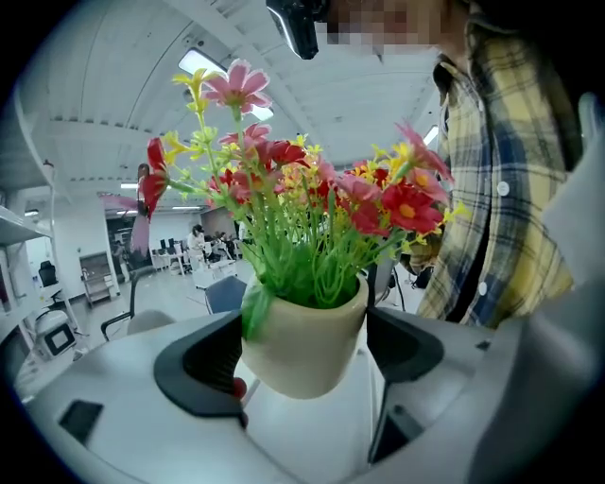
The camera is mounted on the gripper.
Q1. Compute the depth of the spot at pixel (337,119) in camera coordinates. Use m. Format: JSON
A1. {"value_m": 2.020}

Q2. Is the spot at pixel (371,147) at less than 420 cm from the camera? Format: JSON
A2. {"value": true}

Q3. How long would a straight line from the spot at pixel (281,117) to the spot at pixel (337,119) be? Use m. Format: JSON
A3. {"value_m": 0.981}

